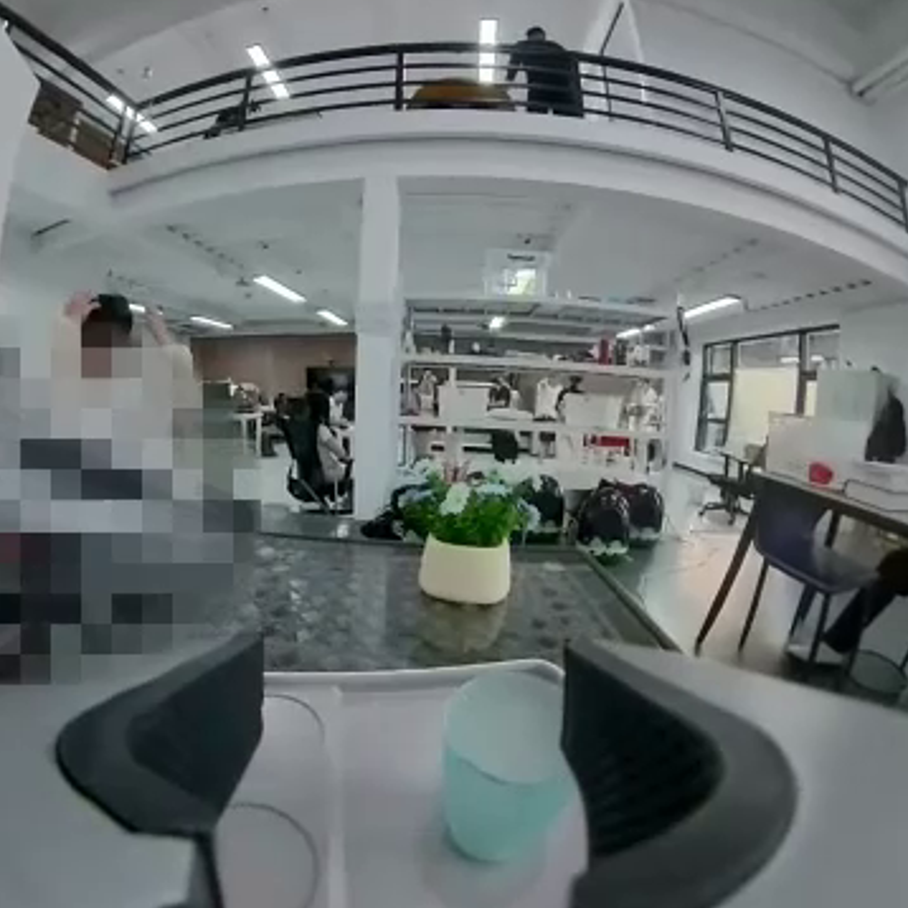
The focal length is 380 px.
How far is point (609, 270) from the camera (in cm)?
398.9
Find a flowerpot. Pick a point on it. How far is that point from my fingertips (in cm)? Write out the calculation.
Where the fingertips would meet: pixel (385, 636), depth ≈ 10.7 cm
Flowerpot: pixel (470, 566), depth ≈ 47.4 cm
Ahead = object depth − fingertip depth = 47.4 − 10.7 = 36.7 cm
Right of the fingertips ≈ 8.5 cm
Down from the fingertips ≈ 8.7 cm
Straight-line distance = √(ahead² + right² + down²) = √(36.7² + 8.5² + 8.7²) = 38.7 cm
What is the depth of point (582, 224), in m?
2.863
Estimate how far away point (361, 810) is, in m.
0.197
